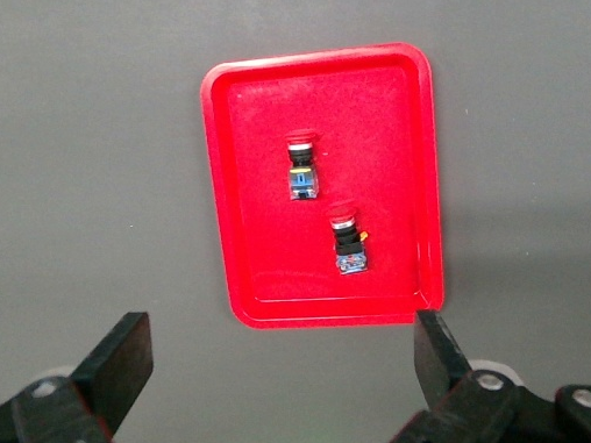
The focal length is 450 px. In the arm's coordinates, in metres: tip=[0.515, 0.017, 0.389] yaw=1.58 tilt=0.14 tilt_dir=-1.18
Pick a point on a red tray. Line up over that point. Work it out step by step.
Red tray: pixel (364, 98)
Going straight down, the gripper lands at: (346, 176)
Gap right in the picture ≈ 0.023 m
Gap up in the picture ≈ 0.093 m
Picture right, in the arm's axes = (cos(yaw), sin(yaw)) = (cos(1.58), sin(1.58)) = (-0.009, 1.000)
Picture up, in the arm's axes = (-sin(yaw), cos(yaw)) = (-1.000, -0.009)
Move = gap right × picture right + gap up × picture up = 0.023 × (-0.009, 1.000) + 0.093 × (-1.000, -0.009) = (-0.093, 0.022) m
New position = tip + move = (0.515, 0.017) + (-0.093, 0.022) = (0.422, 0.039) m
Length of the move = √((-0.093)² + 0.022²) = 0.096 m
Already lined up (within 0.02 m)? 0.096 ≥ 0.02, so no
